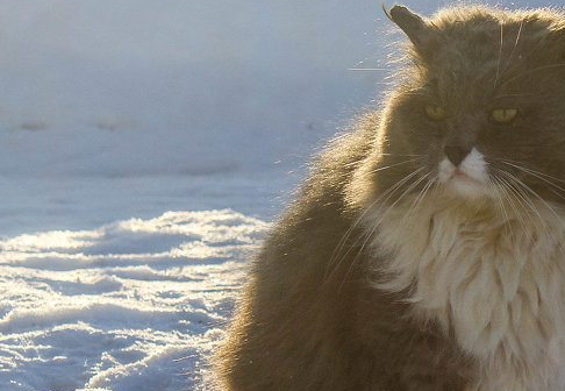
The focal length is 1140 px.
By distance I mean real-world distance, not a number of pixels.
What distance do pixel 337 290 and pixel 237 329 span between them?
0.40 m

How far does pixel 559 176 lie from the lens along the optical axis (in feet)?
6.82

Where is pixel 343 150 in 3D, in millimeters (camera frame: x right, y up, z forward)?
(133, 97, 2479)

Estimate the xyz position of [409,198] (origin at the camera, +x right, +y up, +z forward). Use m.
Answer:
(0.24, -0.01, 2.14)

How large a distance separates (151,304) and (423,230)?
1786 mm

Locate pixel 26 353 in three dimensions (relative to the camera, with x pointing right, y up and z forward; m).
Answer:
(-0.70, -0.44, 3.29)

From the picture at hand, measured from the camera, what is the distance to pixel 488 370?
2114mm

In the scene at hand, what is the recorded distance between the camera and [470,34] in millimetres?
2219

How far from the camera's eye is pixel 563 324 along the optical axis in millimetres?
2115

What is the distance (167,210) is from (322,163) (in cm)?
256

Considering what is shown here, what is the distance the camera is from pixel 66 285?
3935 mm

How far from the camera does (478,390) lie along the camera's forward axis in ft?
7.01

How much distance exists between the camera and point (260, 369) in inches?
93.9

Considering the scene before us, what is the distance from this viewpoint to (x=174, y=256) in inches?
171

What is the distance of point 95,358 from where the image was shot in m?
3.31

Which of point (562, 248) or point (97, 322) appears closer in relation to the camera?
point (562, 248)

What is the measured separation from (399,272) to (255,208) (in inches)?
115

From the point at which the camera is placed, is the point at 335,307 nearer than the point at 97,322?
Yes

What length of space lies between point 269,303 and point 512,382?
557 mm

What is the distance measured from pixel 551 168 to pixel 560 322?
295 millimetres
